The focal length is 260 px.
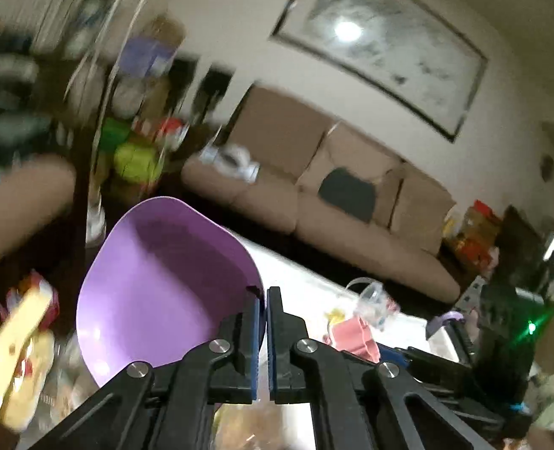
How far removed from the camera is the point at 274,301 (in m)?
0.110

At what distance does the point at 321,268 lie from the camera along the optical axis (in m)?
1.336

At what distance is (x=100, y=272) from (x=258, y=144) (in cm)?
158.6

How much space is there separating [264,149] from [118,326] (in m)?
1.598

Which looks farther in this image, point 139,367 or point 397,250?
point 397,250

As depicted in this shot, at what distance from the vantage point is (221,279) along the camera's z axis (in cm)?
15.7

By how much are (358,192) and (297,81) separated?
898mm

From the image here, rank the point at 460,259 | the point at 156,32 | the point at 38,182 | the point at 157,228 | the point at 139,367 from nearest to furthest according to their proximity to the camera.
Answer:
the point at 139,367
the point at 157,228
the point at 38,182
the point at 156,32
the point at 460,259

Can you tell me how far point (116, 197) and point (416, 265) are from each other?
181.7 cm

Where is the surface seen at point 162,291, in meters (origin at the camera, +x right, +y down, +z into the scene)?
(-0.076, 0.045, 0.161)

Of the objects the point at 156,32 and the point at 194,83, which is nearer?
the point at 156,32

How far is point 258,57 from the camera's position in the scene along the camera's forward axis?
160.5cm

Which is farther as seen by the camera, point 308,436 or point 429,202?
point 429,202

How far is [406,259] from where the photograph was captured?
141.3 centimetres

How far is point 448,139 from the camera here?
5.870 feet

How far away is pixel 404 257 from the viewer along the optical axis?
142.0cm

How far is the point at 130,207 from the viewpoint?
4.303 feet

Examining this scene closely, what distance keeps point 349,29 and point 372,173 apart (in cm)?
111.0

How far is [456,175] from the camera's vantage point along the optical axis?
6.241ft

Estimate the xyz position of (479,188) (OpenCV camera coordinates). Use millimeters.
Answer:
(1936, -352, 1941)

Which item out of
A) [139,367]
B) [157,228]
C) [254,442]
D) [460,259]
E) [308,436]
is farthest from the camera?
[460,259]

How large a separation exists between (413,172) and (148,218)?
1.954m

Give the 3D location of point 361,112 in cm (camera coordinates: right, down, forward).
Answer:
(63.1, -82.8, 174.9)
